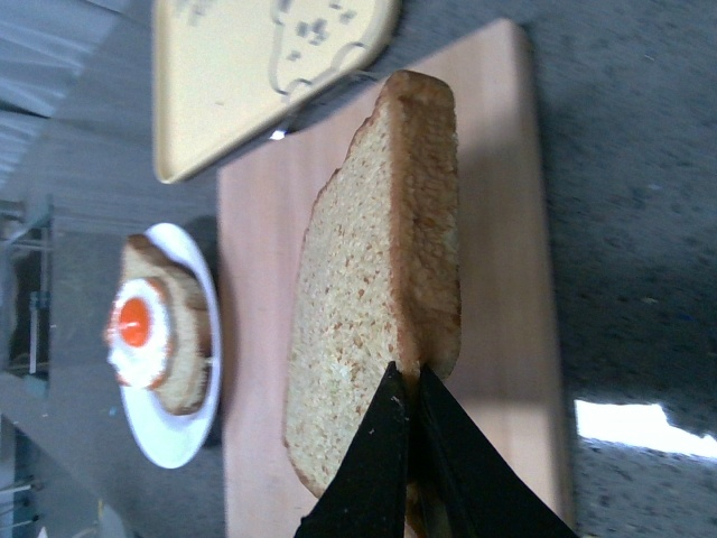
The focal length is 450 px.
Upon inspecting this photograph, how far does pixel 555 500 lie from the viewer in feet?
0.50

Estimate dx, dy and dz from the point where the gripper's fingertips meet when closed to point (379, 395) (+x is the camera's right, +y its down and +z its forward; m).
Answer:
(-0.004, 0.001, -0.015)

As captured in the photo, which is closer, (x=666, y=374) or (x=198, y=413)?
(x=666, y=374)

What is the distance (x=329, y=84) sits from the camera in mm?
265

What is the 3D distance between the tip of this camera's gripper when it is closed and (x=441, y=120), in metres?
0.06

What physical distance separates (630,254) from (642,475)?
0.07 metres

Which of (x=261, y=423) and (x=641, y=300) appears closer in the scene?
(x=641, y=300)

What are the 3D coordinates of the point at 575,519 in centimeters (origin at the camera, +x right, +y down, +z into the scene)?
(8.0, 9.0, 16.3)

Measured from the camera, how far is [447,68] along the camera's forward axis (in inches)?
7.74

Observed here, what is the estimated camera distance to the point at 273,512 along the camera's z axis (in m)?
0.28

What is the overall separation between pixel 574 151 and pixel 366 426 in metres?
0.14

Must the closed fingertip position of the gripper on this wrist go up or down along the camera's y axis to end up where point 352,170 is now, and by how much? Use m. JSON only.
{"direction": "up", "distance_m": 0.053}

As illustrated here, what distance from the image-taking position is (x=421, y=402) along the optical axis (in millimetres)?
84

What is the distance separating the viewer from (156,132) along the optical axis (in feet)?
1.42

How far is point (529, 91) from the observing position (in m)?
0.17

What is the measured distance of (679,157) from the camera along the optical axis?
5.78 inches

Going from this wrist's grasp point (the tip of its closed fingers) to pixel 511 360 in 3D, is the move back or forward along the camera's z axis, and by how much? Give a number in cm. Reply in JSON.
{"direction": "forward", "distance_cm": 6.4}

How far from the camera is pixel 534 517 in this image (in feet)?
0.20

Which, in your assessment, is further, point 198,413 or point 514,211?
point 198,413

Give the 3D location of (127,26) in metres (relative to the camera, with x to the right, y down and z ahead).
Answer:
(-0.302, -0.323, 0.575)

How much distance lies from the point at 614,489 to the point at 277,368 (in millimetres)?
192

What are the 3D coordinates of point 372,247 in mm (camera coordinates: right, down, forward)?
(3, -7, 109)

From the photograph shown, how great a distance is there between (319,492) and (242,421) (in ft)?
0.62

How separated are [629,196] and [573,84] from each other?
0.05m

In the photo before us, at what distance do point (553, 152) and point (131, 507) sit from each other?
0.56 meters

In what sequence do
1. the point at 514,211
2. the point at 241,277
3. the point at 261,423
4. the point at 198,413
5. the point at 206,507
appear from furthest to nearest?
1. the point at 206,507
2. the point at 198,413
3. the point at 241,277
4. the point at 261,423
5. the point at 514,211

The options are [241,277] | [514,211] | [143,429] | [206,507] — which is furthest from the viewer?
[143,429]
